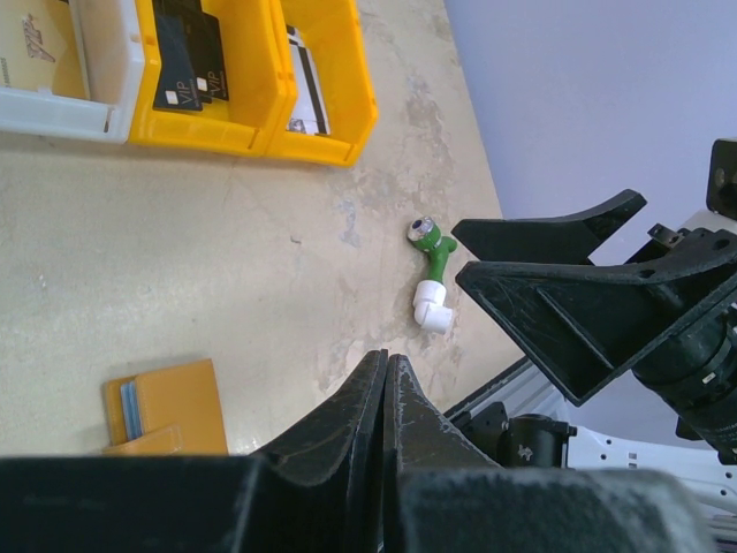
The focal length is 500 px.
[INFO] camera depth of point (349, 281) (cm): 56.8
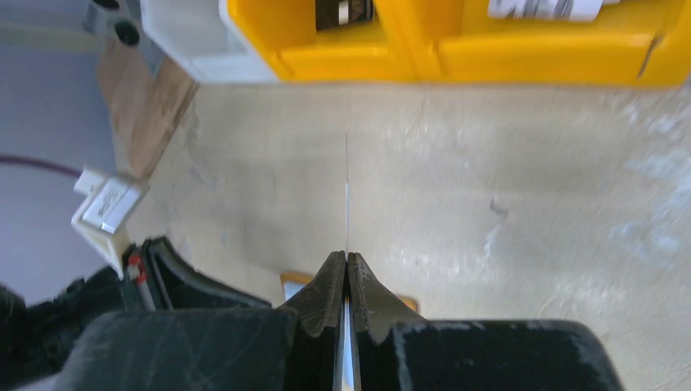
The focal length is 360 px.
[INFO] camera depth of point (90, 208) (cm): 24.7
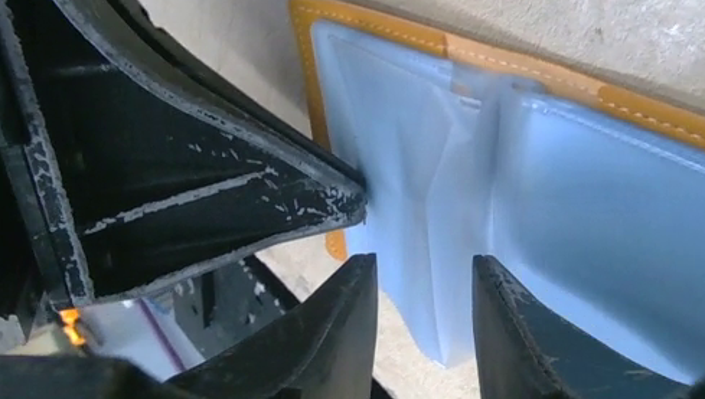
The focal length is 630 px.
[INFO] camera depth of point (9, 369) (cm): 3.6
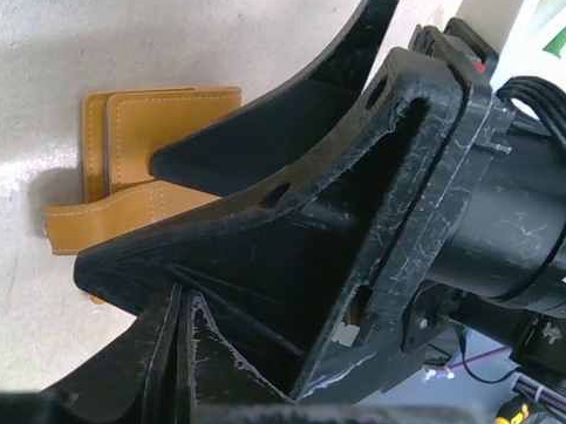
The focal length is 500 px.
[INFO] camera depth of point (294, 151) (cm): 21.4
